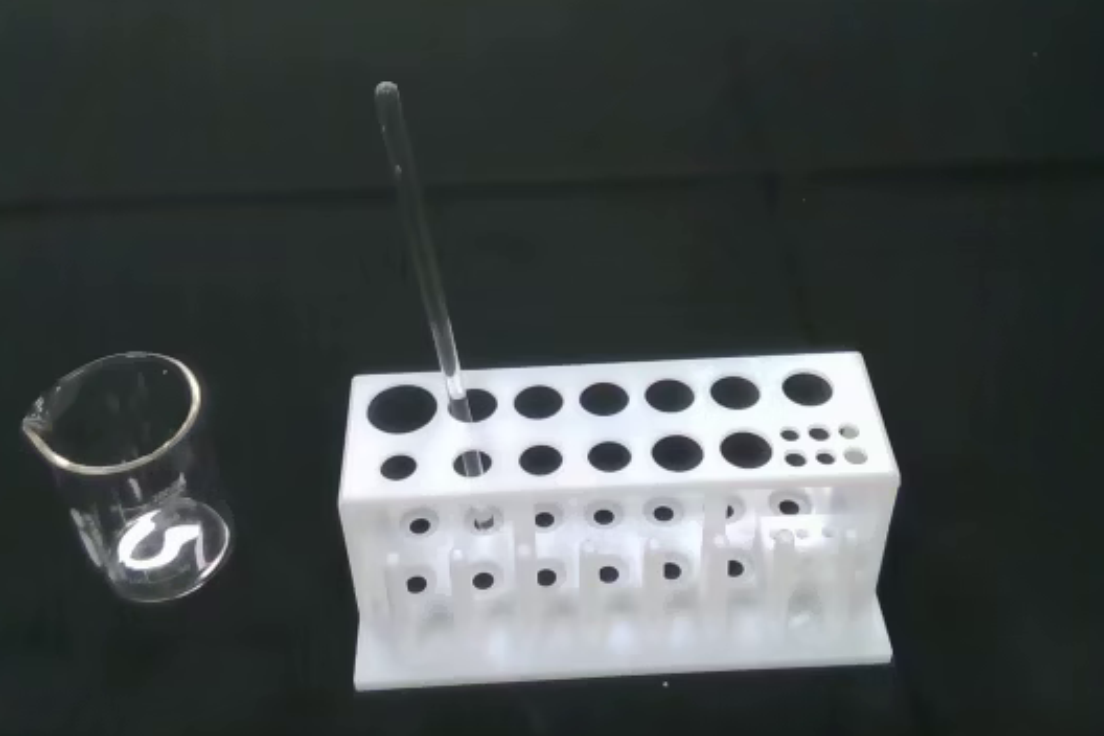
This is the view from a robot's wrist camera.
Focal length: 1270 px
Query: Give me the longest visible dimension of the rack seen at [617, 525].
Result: It's about 0.227 m long.
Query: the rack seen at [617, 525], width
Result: Close to 0.132 m.
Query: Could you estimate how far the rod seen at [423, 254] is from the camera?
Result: 0.495 m from the camera.
